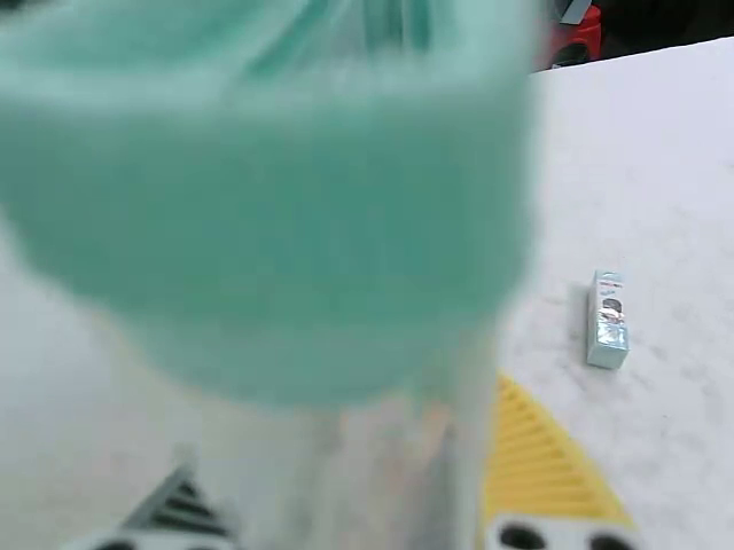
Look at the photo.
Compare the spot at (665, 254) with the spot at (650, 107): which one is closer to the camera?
The spot at (665, 254) is the nearer one.

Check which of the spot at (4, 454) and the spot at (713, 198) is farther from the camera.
The spot at (713, 198) is the more distant one.

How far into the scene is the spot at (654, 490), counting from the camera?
Its depth is about 21.7 centimeters.

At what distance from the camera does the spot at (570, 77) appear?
Close to 48.6 centimeters.

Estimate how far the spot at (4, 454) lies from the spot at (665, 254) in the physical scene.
The distance is about 37.5 centimeters.

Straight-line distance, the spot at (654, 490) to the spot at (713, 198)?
Roughly 22.5 centimeters in a straight line.

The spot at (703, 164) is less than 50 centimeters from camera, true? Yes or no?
yes

